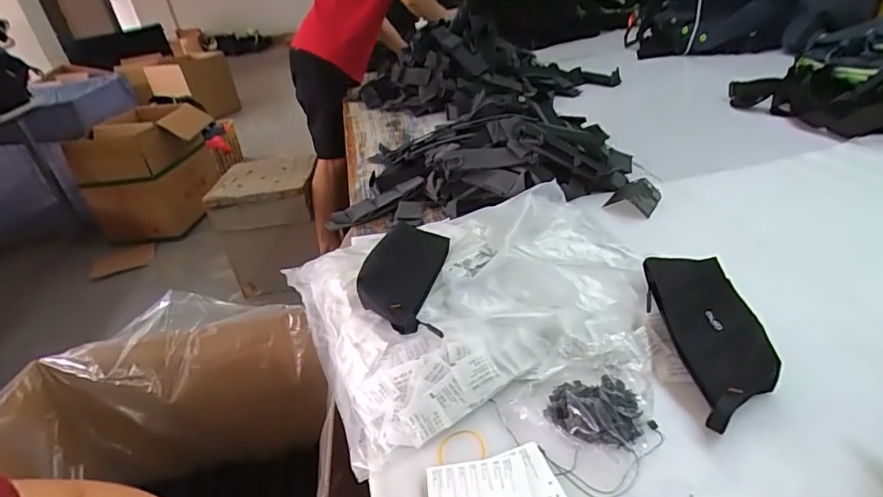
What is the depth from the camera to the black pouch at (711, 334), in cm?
52.8
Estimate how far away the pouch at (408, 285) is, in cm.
62.3
